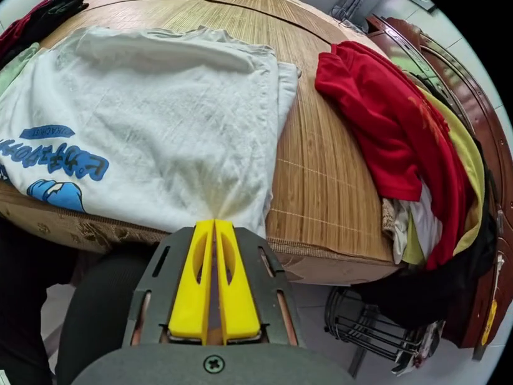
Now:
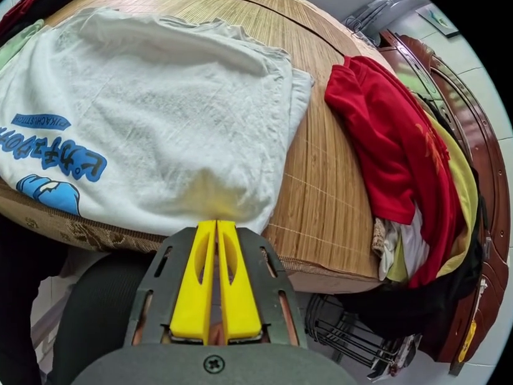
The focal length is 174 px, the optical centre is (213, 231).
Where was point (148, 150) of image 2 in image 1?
[146, 150]
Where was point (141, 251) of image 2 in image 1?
[145, 242]
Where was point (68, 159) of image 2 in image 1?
[73, 161]
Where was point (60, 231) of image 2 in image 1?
[70, 233]
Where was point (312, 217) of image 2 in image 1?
[314, 200]
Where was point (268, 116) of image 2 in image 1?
[257, 107]
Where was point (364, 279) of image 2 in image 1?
[379, 263]
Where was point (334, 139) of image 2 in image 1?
[328, 123]
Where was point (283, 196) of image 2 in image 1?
[281, 181]
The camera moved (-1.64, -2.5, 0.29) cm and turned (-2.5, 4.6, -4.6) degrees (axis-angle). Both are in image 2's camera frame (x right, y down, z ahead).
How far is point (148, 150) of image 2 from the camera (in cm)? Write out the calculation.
Match in image 1: (146, 150)
Lens distortion: too large to triangulate
Depth by eye ≈ 18.6 cm
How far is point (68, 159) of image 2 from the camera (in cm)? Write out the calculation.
Match in image 1: (73, 161)
Lens distortion: too large to triangulate
Depth by eye ≈ 15.9 cm
